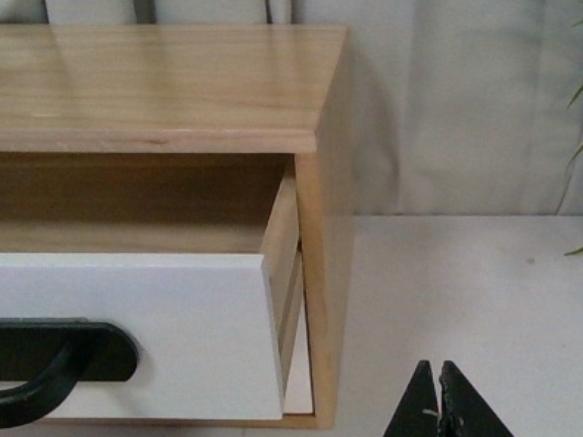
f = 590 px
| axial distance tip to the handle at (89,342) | 9.3cm |
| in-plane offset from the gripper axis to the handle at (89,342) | left: 11.4cm and down: 7.1cm |
